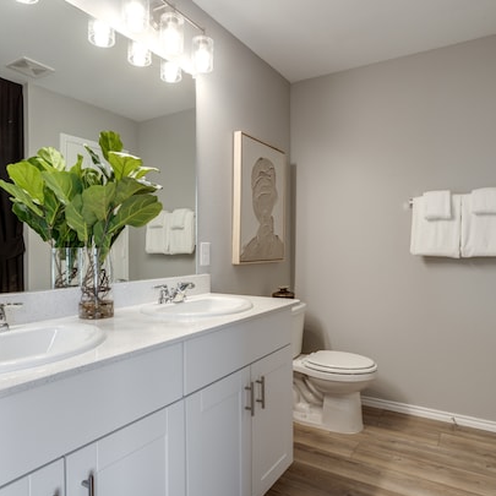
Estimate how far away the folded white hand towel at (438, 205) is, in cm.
230.3
